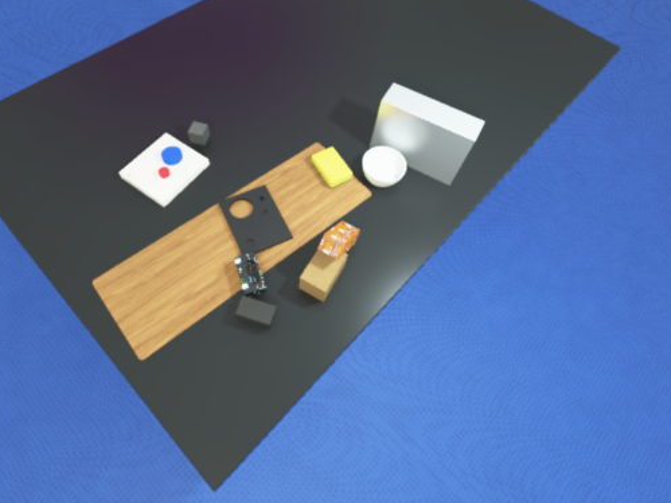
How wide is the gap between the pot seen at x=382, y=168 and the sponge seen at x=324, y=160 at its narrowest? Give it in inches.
1.2

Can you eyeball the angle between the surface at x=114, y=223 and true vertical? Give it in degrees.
90

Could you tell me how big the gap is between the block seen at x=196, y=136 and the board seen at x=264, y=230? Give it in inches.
7.3

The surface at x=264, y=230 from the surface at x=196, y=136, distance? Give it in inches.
12.6

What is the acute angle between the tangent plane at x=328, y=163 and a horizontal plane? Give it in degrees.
1

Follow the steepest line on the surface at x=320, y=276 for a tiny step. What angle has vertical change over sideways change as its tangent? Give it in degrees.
0

